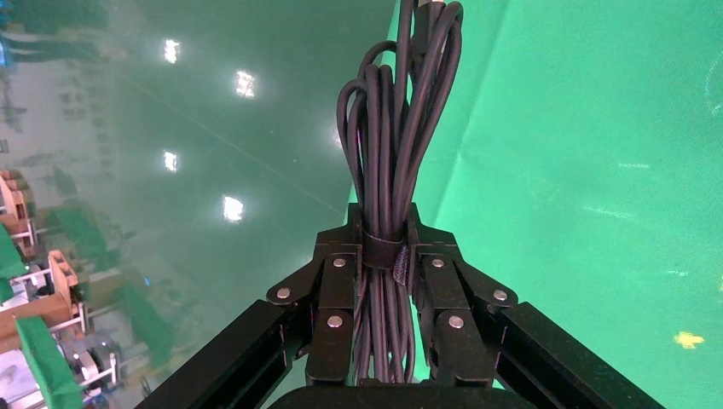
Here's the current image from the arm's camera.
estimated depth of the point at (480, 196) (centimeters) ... 36.4
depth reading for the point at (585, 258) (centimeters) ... 32.1
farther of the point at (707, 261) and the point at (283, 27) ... point at (283, 27)
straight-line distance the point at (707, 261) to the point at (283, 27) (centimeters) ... 47.7
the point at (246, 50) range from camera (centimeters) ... 50.9
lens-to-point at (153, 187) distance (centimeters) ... 81.0
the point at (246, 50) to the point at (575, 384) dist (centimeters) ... 54.1
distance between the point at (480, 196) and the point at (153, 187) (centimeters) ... 72.9
